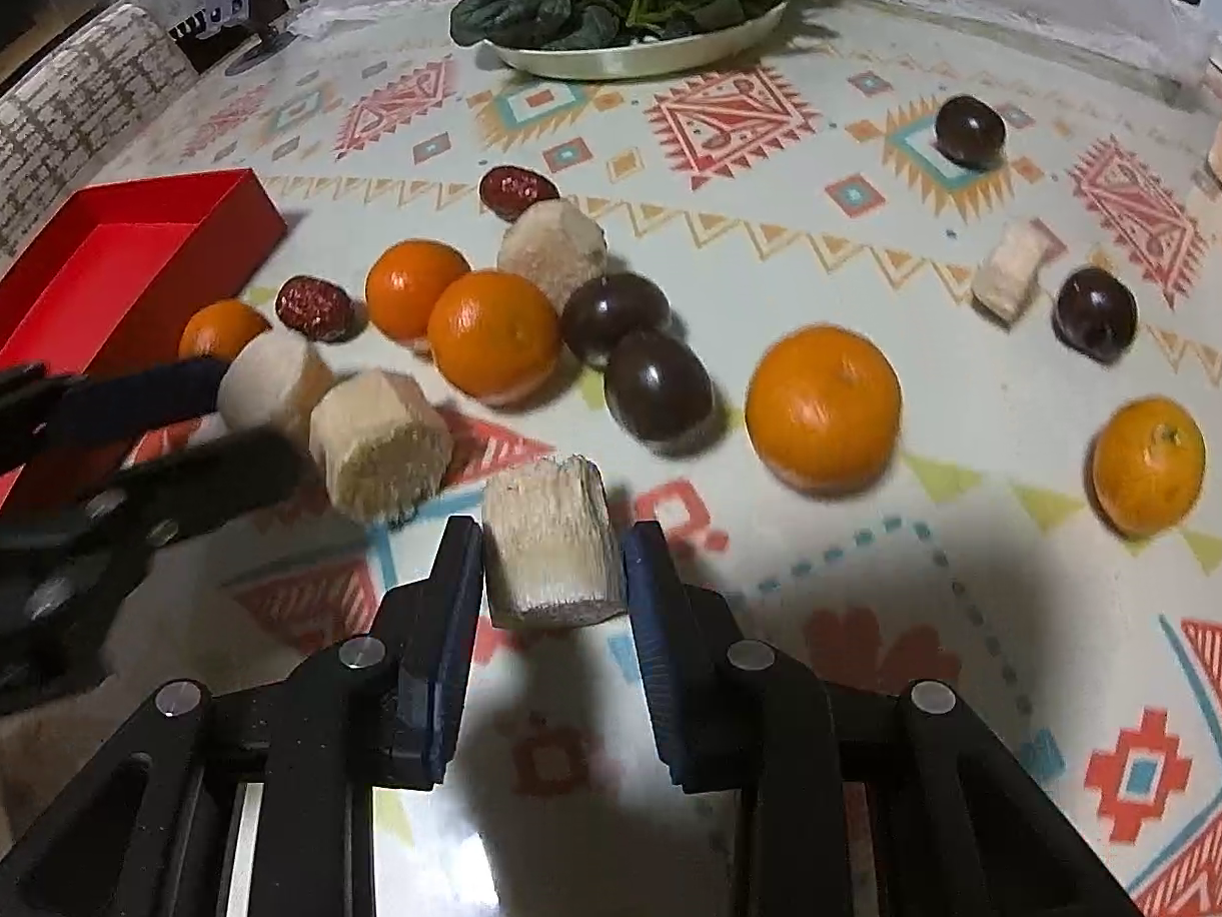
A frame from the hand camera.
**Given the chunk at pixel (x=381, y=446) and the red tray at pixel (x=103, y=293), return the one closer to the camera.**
The chunk

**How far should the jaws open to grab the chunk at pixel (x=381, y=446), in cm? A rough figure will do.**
3 centimeters

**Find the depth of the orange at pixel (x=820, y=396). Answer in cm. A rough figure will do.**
11 centimeters

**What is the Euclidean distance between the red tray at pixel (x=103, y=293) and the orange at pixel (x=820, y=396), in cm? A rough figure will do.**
35 centimeters

